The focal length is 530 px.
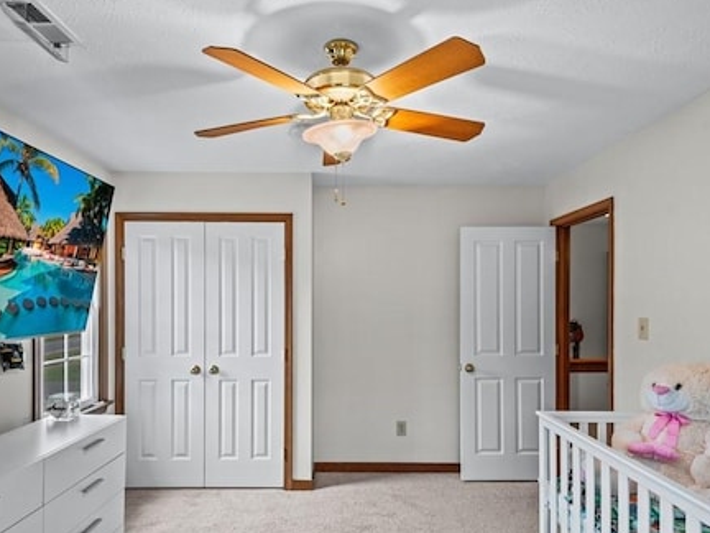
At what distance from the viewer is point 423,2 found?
5.31 ft

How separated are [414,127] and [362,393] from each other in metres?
2.51

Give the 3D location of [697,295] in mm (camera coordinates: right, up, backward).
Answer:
(1496, -131, -2372)

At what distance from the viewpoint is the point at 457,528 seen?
2989 mm

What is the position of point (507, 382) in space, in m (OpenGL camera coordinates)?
(1.12, -0.86, -3.92)

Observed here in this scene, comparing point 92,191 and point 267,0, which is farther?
point 92,191

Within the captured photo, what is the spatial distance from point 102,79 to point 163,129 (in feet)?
1.99

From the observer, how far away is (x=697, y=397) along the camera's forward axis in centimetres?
213

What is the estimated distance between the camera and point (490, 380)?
12.9 feet

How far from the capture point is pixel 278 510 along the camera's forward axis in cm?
321

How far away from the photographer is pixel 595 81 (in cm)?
221

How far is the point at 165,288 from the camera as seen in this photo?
366cm

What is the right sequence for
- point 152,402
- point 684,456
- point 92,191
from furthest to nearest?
point 152,402 → point 92,191 → point 684,456

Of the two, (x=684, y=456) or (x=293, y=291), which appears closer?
(x=684, y=456)

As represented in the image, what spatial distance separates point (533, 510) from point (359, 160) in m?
2.47

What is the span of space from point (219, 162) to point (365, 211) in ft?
4.03

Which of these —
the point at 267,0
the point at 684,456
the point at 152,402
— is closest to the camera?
the point at 267,0

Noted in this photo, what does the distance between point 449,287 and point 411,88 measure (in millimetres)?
2608

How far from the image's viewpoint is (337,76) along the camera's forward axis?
179 centimetres

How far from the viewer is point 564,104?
97.1 inches

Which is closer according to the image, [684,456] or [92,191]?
[684,456]

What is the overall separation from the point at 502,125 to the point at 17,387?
2.73 metres

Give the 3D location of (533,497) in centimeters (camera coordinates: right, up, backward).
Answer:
(120, -156, -353)
